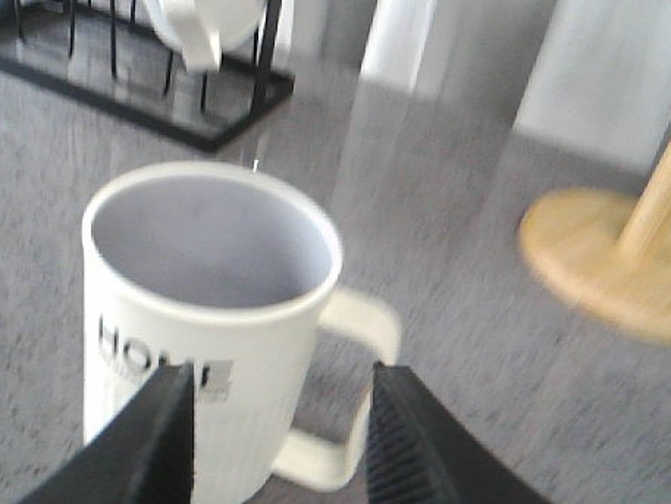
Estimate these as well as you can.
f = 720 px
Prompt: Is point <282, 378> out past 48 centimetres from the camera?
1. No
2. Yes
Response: 1

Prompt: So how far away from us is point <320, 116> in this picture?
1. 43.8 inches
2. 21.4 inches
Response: 2

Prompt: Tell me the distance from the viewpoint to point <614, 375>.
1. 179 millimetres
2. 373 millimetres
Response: 2

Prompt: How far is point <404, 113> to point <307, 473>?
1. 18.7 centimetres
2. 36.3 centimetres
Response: 2

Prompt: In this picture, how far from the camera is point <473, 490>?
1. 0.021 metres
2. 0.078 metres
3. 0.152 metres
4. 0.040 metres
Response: 2

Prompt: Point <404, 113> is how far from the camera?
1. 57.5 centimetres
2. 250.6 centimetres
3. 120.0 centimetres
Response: 1

